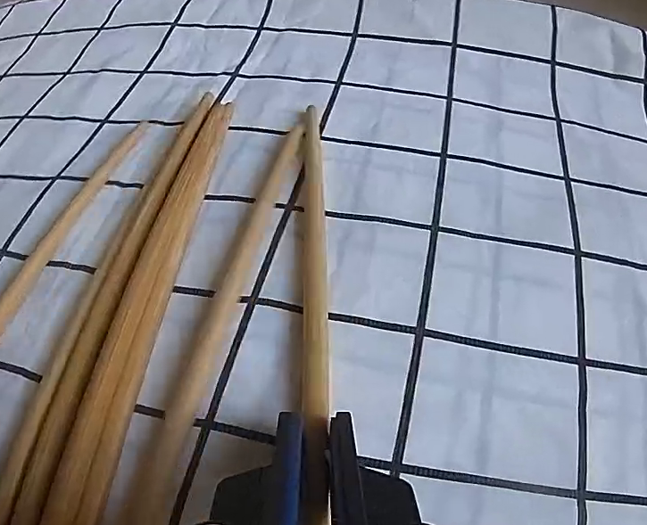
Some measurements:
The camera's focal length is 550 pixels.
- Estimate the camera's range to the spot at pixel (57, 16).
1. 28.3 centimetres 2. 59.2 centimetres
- 1. 28.3 centimetres
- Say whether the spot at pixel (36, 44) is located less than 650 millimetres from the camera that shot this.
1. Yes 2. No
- 1. Yes
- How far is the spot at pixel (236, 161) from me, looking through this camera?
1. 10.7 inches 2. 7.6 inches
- 2. 7.6 inches
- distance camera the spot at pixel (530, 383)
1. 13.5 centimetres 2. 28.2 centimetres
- 1. 13.5 centimetres
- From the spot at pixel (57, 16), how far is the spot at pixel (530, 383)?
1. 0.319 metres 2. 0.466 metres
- 1. 0.319 metres
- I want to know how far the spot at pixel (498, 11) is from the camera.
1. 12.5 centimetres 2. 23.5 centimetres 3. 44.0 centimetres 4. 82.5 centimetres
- 2. 23.5 centimetres
